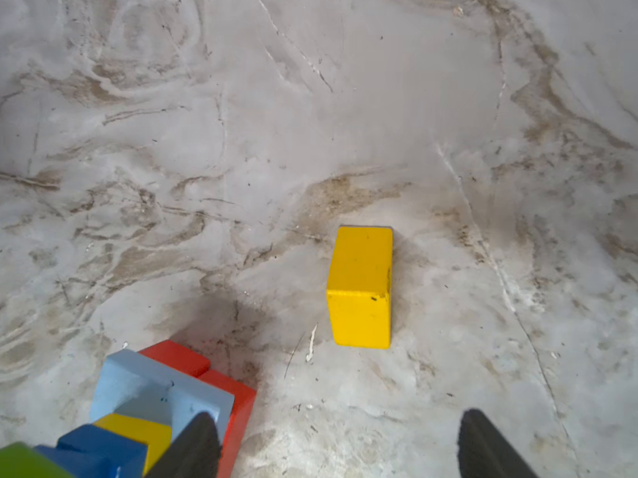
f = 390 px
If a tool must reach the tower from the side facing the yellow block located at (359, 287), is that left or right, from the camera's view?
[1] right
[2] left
[1] right

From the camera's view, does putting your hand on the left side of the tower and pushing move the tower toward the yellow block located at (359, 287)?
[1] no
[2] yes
[2] yes

